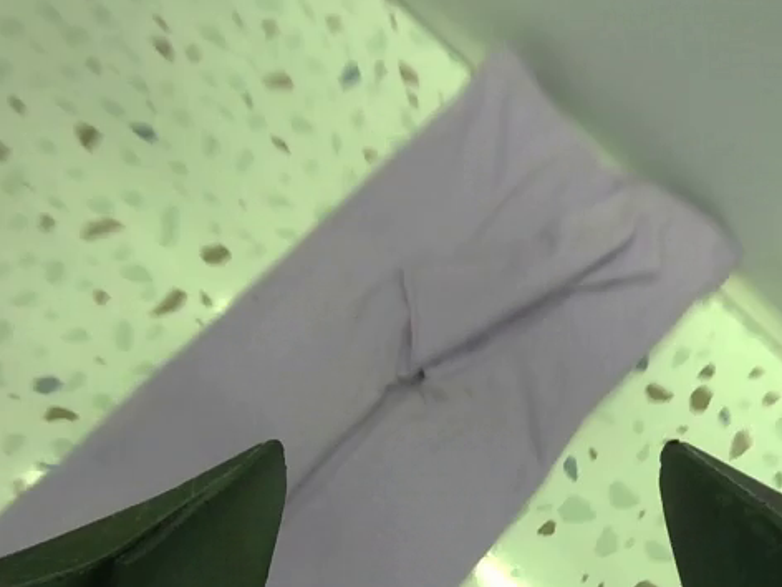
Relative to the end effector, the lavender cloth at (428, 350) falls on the left.
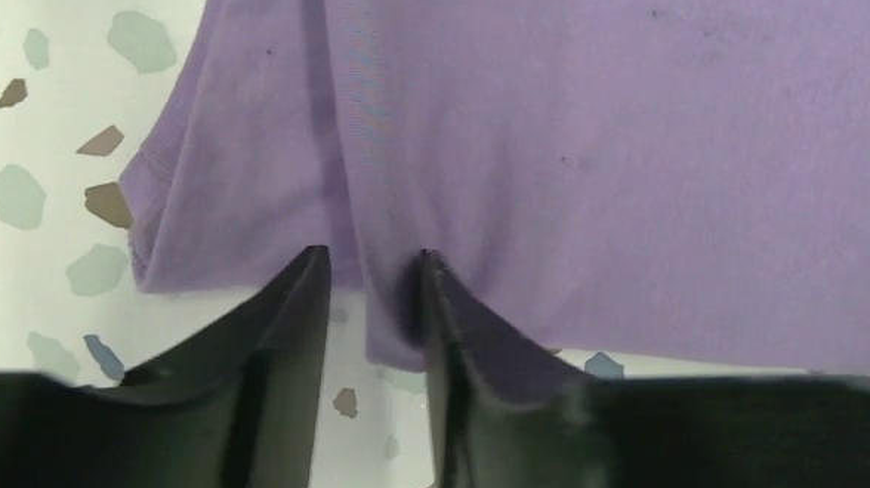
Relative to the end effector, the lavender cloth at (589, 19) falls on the right.
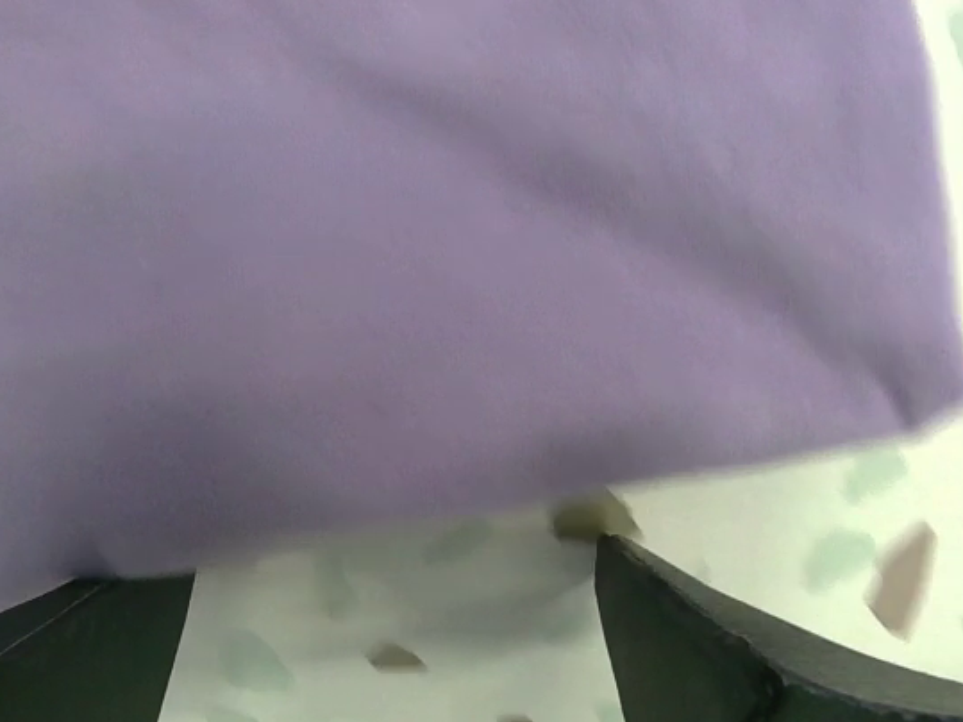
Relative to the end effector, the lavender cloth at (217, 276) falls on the left.
